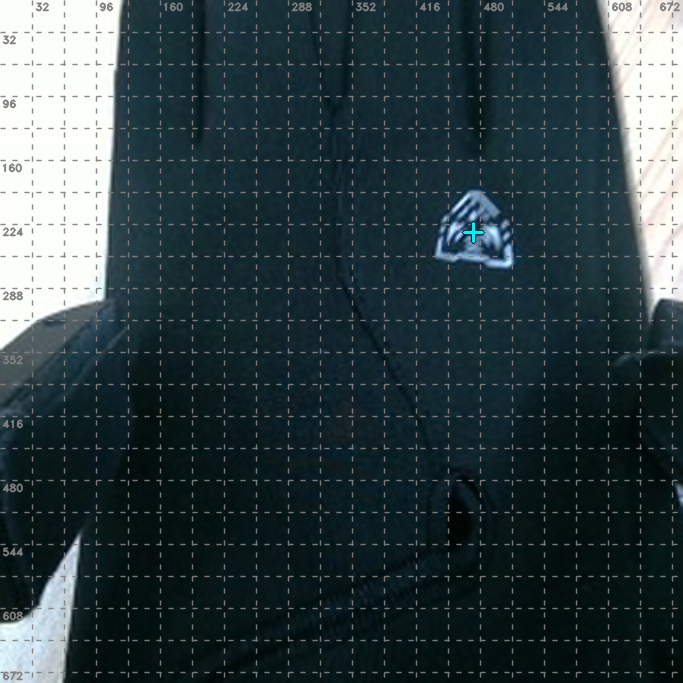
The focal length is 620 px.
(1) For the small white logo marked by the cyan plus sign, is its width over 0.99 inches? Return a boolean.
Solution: False
